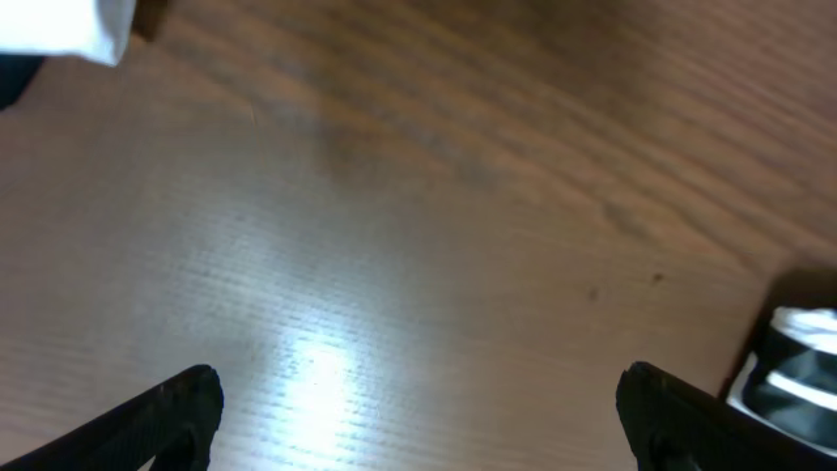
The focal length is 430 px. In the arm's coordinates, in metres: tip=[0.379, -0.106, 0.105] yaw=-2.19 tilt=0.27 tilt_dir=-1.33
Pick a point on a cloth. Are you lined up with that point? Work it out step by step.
Cloth: pixel (782, 391)
Spot straight below the gripper: (378, 246)
Error right in the image ~ 0.221 m
Error up in the image ~ -0.086 m
Image right, in the arm's axes = (cos(yaw), sin(yaw)) = (cos(-2.19), sin(-2.19)) = (-0.580, -0.814)
Image up, in the arm's axes = (-sin(yaw), cos(yaw)) = (0.814, -0.580)
Move = error right * image right + error up * image up = 0.221 * (-0.580, -0.814) + (-0.086) * (0.814, -0.580) = (-0.198, -0.130) m
Target = tip + move = (0.379, -0.106) + (-0.198, -0.130) = (0.181, -0.236) m
Length of the move = sqrt((-0.198)**2 + (-0.130)**2) = 0.237 m
Lined up (within 0.02 m)? 0.237 >= 0.02, so no
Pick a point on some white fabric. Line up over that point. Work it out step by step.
White fabric: pixel (47, 26)
Spot straight below the gripper: (378, 246)
Error right in the image ~ -0.105 m
Error up in the image ~ 0.086 m
Image right, in the arm's axes = (cos(yaw), sin(yaw)) = (cos(-2.19), sin(-2.19)) = (-0.580, -0.814)
Image up, in the arm's axes = (-sin(yaw), cos(yaw)) = (0.814, -0.580)
Move = error right * image right + error up * image up = -0.105 * (-0.580, -0.814) + 0.086 * (0.814, -0.580) = (0.131, 0.036) m
Target = tip + move = (0.379, -0.106) + (0.131, 0.036) = (0.510, -0.070) m
Length of the move = sqrt(0.131**2 + 0.036**2) = 0.136 m
Already lined up (within 0.02 m)? 0.136 >= 0.02, so no
